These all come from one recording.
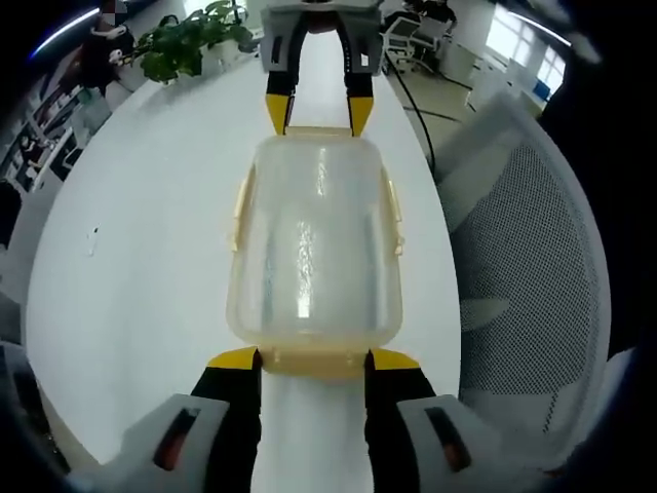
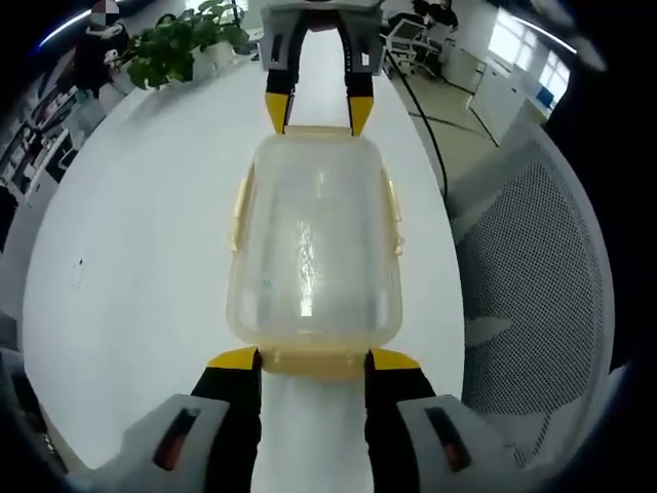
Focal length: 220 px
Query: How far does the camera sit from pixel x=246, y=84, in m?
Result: 0.395 m
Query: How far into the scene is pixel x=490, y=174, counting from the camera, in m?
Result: 0.200 m
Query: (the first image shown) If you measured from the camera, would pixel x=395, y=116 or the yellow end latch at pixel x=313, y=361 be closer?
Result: The yellow end latch at pixel x=313, y=361
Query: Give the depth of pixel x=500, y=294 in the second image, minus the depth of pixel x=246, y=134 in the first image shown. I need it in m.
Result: -0.121 m
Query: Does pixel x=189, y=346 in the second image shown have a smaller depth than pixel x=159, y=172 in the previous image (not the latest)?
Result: Yep
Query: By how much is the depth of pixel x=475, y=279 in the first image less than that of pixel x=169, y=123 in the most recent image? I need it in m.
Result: 0.112 m
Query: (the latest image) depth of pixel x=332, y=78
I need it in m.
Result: 0.399 m
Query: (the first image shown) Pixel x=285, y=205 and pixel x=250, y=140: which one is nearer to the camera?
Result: Pixel x=285, y=205
